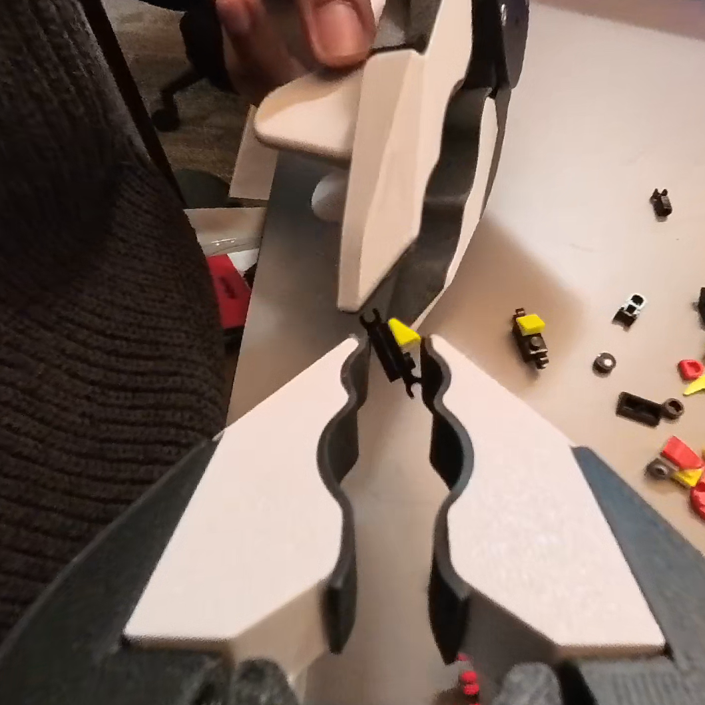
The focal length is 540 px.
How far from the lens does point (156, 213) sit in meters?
0.225

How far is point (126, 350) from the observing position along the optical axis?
186mm

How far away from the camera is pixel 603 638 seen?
0.059m

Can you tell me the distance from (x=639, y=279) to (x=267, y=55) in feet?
0.566

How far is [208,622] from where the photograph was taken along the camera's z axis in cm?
6.5

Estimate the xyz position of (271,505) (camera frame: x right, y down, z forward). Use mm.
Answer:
(-12, 24, 81)

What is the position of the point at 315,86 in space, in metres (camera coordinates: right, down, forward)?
(-0.010, -0.077, 0.165)

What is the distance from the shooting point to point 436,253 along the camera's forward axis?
16.3cm

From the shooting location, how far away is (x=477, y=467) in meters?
0.086

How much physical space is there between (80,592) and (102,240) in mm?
154

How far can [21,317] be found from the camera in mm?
156

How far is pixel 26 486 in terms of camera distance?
14.7cm

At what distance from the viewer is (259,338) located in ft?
0.714

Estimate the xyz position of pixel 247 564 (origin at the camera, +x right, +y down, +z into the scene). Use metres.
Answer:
(-0.014, 0.029, 0.072)
